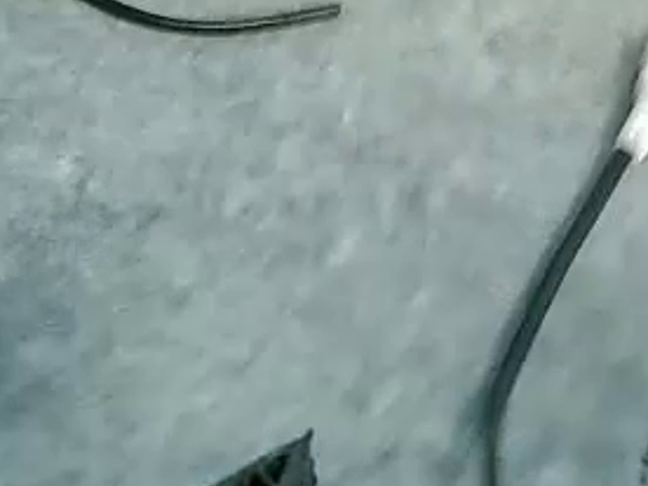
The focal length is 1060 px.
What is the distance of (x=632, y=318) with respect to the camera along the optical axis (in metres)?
0.28

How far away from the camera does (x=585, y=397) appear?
0.893ft

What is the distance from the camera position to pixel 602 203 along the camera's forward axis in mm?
306

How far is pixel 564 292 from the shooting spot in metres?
0.29

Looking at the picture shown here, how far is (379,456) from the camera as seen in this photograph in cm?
28.6
